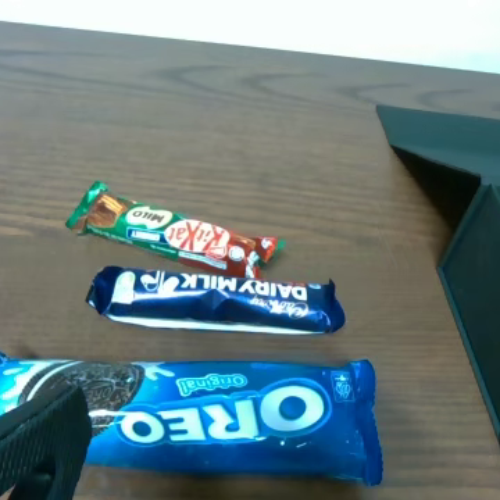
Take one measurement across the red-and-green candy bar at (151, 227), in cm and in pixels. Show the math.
Actual size ≈ 12.7 cm
Edge pixels: (80, 204), (259, 262)
Size in the image = √((259 − 80)² + (262 − 204)²) = 188 px
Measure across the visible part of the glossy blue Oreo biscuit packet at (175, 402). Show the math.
Actual size ≈ 4.4 cm
Edge pixels: (173, 471), (177, 362)
Size in the image = √((177 − 173)² + (471 − 362)²) = 109 px
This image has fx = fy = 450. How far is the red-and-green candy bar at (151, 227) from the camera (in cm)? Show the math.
Distance from the camera = focal length × actual size / size in the image = 450 × 12.7 / 188 = 30.4 cm
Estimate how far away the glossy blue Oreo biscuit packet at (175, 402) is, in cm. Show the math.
Distance from the camera = focal length × actual size / size in the image = 450 × 4.4 / 109 = 18.2 cm
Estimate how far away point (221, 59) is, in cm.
52.6
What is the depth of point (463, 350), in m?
0.28
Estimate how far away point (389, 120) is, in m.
0.48
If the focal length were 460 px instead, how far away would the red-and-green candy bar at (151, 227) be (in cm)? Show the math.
Distance from the camera = focal length × actual size / size in the image = 460 × 12.7 / 188 = 31.1 cm
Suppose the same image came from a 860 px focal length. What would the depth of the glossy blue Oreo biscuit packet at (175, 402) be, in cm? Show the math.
Distance from the camera = focal length × actual size / size in the image = 860 × 4.4 / 109 = 34.7 cm
